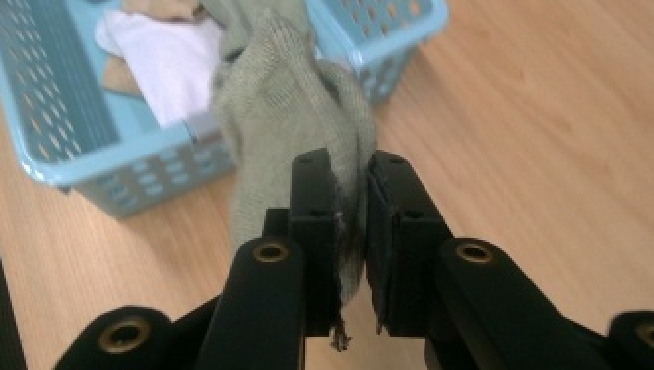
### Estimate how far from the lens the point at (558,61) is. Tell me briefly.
Its depth is about 32.1 cm.

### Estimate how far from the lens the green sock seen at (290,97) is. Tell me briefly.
Its depth is about 11.1 cm.

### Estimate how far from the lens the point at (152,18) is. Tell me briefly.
Its depth is about 27.1 cm.

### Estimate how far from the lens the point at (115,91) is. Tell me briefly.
Its depth is about 26.6 cm.

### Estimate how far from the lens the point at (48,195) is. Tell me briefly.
Its depth is about 23.9 cm.

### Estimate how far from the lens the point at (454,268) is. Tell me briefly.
Its depth is about 6.9 cm.

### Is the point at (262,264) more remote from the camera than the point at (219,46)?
No

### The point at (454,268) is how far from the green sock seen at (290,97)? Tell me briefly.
Approximately 6.3 cm.

